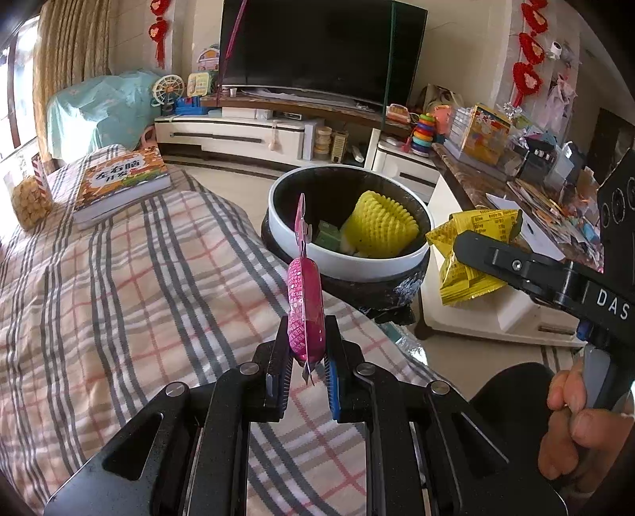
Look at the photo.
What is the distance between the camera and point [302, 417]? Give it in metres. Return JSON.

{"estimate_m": 0.13}

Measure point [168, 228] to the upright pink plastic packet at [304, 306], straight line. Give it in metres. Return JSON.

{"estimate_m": 0.22}

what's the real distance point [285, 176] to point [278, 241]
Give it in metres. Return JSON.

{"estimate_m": 0.11}

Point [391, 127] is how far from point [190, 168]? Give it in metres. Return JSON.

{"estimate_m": 1.25}

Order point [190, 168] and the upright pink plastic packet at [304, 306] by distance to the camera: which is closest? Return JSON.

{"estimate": "upright pink plastic packet at [304, 306]"}

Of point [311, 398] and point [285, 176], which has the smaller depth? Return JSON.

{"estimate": "point [311, 398]"}

